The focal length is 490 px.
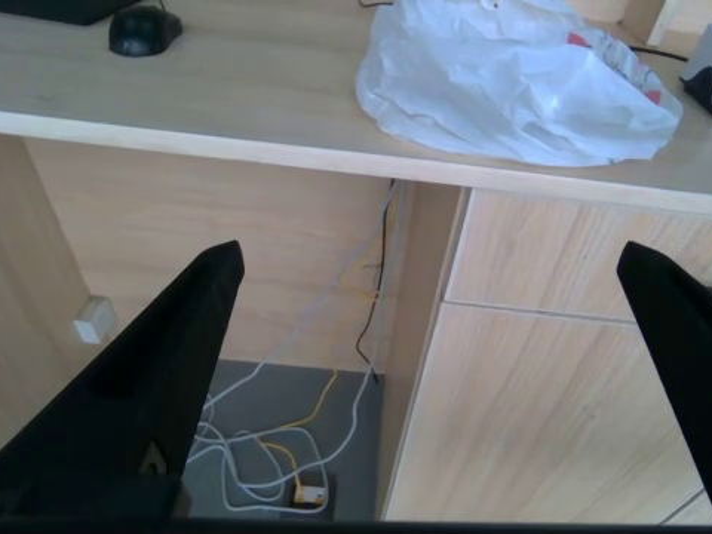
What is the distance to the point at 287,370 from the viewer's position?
4.409 feet

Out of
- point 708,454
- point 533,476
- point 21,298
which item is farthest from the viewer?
point 21,298

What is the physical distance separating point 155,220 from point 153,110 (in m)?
0.725

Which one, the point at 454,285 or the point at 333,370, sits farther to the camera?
the point at 333,370

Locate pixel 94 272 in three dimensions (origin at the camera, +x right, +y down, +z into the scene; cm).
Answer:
(-61.5, 1.3, 120.0)

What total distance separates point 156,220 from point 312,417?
23.91 inches

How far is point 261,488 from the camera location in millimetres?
1134

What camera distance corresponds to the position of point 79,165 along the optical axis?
3.251ft

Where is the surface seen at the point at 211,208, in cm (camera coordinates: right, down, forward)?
(-29.2, -12.1, 102.7)

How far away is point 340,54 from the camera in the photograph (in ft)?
1.715

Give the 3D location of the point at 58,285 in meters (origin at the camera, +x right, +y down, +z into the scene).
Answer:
(-0.649, 0.041, 1.119)

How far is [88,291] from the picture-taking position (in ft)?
4.030

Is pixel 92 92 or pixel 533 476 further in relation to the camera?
pixel 533 476

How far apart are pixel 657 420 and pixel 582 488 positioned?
0.652ft

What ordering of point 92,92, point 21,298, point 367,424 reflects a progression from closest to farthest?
point 92,92 < point 21,298 < point 367,424

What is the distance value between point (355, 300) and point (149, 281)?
496 millimetres

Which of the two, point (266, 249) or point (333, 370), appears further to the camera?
point (333, 370)

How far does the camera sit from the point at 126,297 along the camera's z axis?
1253mm

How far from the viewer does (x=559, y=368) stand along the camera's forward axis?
0.511m

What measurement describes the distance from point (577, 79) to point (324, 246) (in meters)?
0.804

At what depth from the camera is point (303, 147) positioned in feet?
1.184

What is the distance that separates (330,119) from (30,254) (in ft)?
2.914

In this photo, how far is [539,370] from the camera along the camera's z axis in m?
0.516
